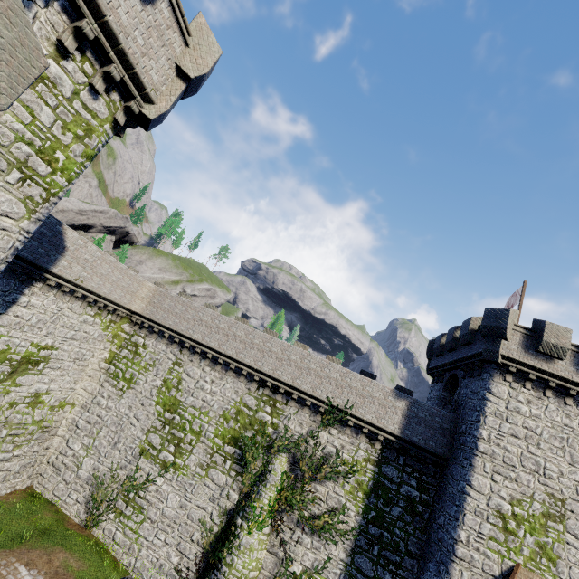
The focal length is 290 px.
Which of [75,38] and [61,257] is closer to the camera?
[75,38]

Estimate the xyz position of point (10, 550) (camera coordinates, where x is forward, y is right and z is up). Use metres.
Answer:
(14.66, -14.14, -13.22)

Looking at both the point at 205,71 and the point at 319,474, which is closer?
the point at 205,71

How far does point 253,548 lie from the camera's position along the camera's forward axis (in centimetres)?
1661

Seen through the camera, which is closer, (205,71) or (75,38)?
(75,38)

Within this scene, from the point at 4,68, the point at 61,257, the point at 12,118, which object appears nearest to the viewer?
the point at 4,68

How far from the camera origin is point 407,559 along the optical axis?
1642 cm

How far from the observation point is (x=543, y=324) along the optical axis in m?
16.6

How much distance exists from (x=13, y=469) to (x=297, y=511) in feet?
58.7

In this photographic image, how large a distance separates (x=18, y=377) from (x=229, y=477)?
46.4 ft

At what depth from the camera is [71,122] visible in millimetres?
7688

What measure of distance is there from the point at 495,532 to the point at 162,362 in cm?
2220

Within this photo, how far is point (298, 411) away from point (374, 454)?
545 cm

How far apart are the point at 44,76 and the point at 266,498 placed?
2129 centimetres

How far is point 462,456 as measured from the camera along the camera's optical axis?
16141 mm

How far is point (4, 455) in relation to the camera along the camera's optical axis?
17.2 m

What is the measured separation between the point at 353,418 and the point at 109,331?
19189 millimetres

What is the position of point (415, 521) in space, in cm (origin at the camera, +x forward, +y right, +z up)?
(1700, 741, -1363)

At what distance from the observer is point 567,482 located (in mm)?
14547

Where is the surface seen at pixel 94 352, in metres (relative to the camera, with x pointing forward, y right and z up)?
(21.83, -14.70, -4.74)

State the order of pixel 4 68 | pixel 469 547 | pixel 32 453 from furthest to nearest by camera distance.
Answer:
pixel 32 453
pixel 469 547
pixel 4 68

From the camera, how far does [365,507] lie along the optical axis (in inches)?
688

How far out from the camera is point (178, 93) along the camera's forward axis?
971cm
